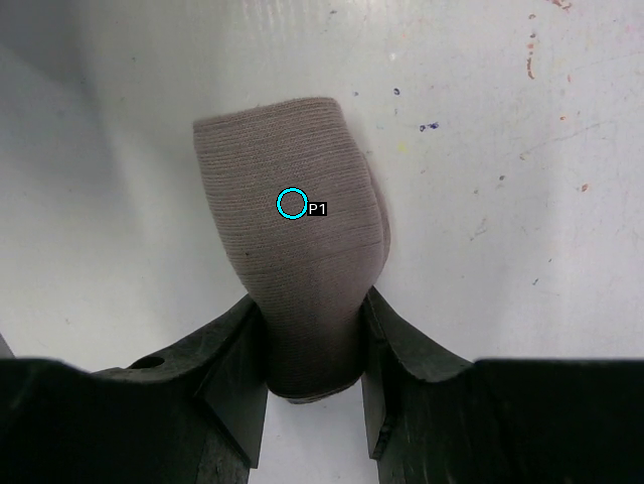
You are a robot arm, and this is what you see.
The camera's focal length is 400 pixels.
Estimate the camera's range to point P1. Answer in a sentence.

In this image, the depth of point P1 is roughly 0.102 metres.

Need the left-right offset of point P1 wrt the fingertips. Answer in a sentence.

The left/right displacement of point P1 relative to the tool tip is 0.004 metres to the left.

